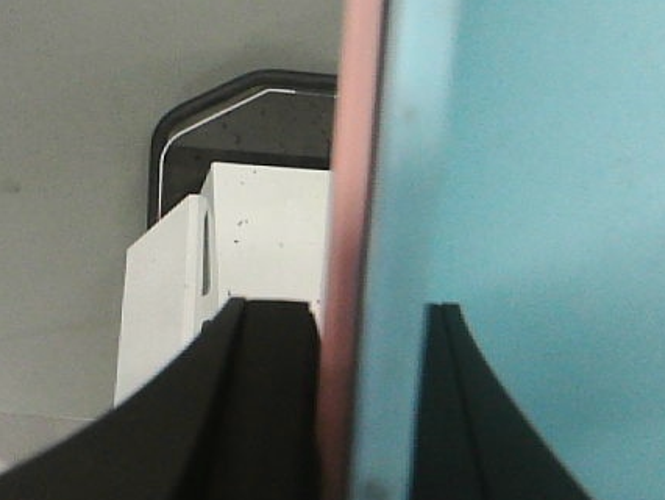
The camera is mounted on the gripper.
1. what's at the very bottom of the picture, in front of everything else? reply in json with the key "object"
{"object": "black gripper fingers"}
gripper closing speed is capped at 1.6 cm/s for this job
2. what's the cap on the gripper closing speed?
1.6 cm/s
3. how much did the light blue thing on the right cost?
i can't tell its price from a photo.
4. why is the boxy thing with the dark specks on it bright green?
it's not green, it's white
5. How far is the point at (238, 257) located from the point at (628, 161)?
~23.8 inches
6. Estimate depth: the point at (628, 161).
~6.6 inches
